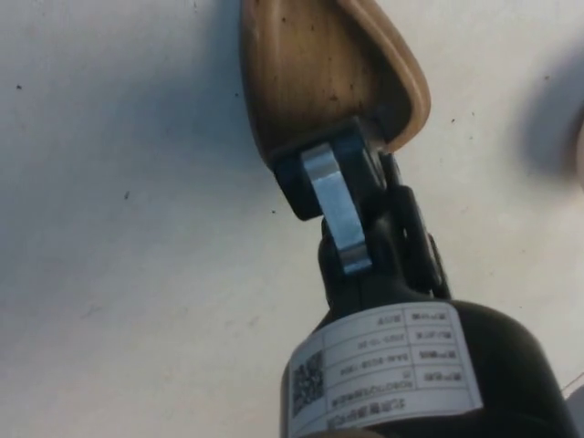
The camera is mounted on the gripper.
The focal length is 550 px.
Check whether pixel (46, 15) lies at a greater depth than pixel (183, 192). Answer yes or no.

no

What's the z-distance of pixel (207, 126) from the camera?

254 millimetres

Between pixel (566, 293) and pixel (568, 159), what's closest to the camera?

pixel (568, 159)

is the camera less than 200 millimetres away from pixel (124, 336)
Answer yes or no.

no

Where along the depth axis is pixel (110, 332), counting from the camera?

328 millimetres

